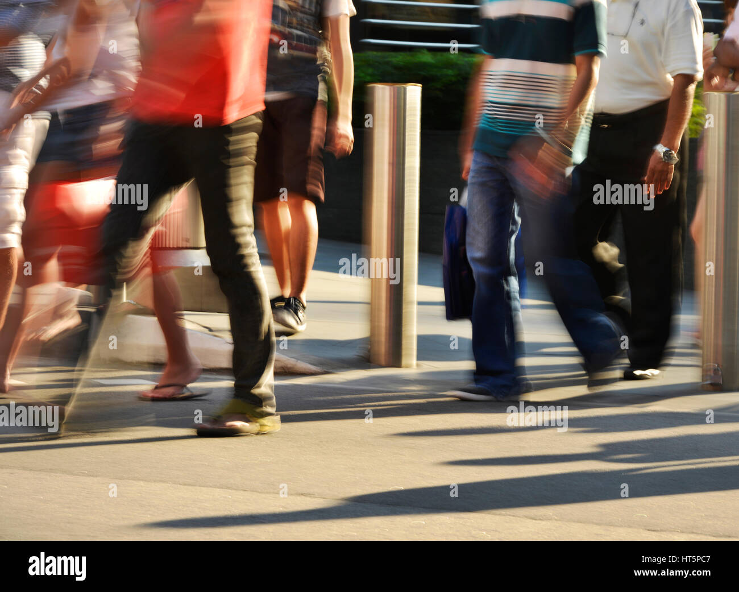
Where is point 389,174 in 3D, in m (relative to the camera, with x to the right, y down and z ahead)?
(0.10, -0.59, 12.05)

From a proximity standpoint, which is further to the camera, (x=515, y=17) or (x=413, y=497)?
(x=515, y=17)

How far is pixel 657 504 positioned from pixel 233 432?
1967 millimetres

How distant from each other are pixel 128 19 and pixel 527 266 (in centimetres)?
204

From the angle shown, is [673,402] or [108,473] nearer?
[108,473]

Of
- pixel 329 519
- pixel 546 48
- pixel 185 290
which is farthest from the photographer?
pixel 185 290

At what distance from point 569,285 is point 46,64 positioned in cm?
242

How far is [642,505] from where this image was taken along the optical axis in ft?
25.3

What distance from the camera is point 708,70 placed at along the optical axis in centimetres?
1343

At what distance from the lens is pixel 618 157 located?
11.8 m

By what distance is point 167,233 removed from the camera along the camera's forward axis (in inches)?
446

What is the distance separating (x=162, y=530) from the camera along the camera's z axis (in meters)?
6.93

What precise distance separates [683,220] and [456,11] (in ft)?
64.6

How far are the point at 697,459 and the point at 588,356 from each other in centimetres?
156

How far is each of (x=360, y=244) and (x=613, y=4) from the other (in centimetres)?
1177

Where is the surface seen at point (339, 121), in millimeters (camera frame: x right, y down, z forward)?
(-152, -874, 12407)

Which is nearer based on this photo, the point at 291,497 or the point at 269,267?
the point at 291,497

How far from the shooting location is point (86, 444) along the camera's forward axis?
888 cm

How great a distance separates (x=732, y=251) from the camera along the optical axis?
11.3 m

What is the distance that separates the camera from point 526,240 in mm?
10539

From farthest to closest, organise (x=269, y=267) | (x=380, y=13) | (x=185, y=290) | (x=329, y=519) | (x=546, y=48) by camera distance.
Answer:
1. (x=380, y=13)
2. (x=269, y=267)
3. (x=185, y=290)
4. (x=546, y=48)
5. (x=329, y=519)

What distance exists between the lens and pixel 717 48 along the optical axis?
43.3ft

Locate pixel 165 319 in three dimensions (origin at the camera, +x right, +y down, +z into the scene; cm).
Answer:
(-84, 10, 1021)
